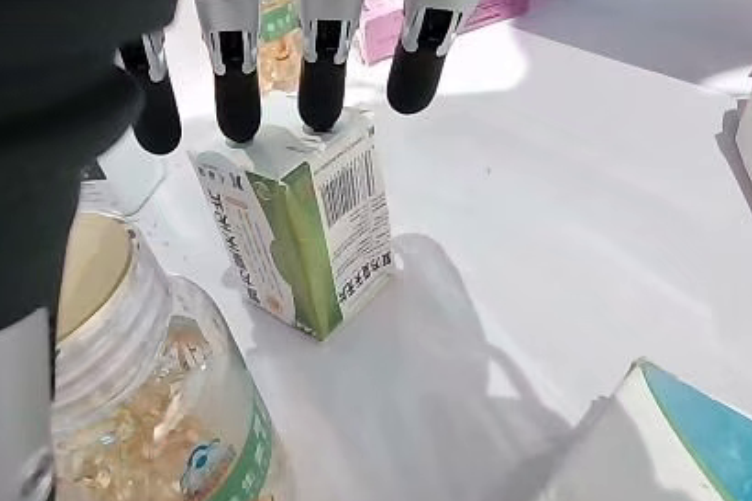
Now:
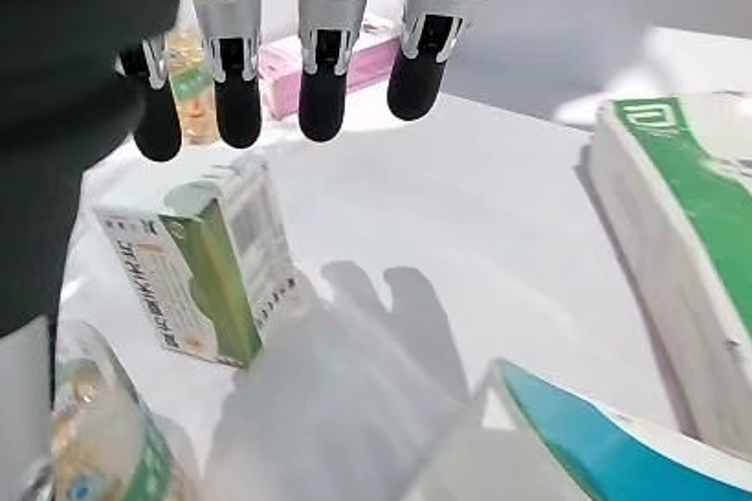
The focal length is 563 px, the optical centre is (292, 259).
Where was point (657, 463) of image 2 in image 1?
out of view
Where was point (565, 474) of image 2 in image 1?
out of view
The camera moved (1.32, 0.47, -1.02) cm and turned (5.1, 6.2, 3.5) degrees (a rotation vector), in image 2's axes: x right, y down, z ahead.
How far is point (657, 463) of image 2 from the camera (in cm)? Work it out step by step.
Same point in image 1: out of view, so can't triangulate
Depth ≈ 11.6 cm
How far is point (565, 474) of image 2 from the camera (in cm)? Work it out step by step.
Same point in image 1: out of view, so can't triangulate
Depth ≈ 11.8 cm
